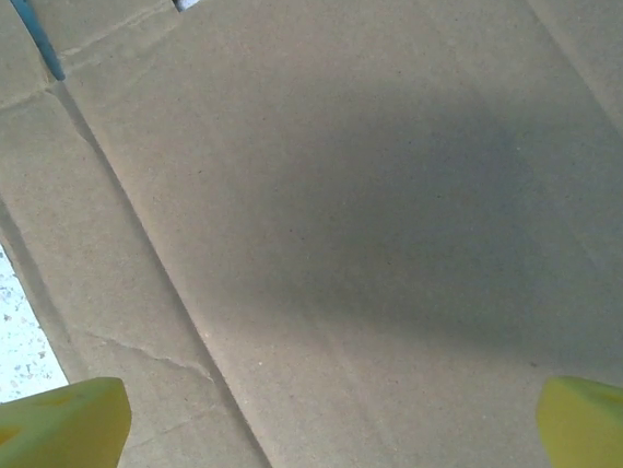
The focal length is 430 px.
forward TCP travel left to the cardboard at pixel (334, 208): 74 mm.
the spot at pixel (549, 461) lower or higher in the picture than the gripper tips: Lower.
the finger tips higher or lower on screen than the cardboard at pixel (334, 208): Lower.
